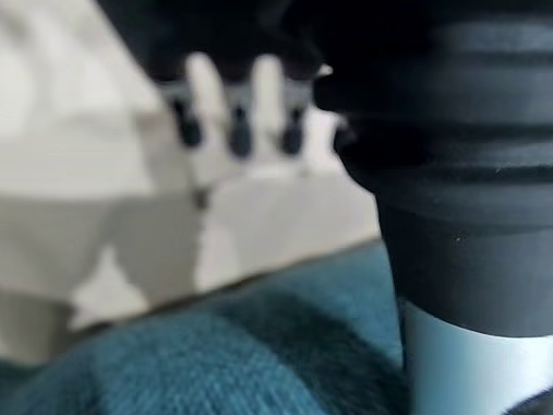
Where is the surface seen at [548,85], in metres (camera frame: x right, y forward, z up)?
(0.038, 0.047, 0.017)

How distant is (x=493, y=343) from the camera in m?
0.066

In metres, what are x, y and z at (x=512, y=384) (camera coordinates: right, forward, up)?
(0.048, 0.068, -0.036)

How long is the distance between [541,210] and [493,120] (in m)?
0.016

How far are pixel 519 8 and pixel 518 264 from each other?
4.0 cm

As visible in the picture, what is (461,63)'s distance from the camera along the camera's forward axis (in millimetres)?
49

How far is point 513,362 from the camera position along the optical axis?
6.6 centimetres

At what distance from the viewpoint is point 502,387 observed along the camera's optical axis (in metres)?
0.068

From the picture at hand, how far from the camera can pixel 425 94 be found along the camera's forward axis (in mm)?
52

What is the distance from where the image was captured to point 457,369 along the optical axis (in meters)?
0.071

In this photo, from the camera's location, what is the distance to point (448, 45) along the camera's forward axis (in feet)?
0.162

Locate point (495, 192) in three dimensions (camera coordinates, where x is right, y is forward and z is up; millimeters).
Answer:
(34, 53, 2)

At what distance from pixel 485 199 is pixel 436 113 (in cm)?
1.6

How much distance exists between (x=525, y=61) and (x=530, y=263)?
0.033 m

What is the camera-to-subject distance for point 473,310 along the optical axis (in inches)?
2.55

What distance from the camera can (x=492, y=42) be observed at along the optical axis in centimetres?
4.8
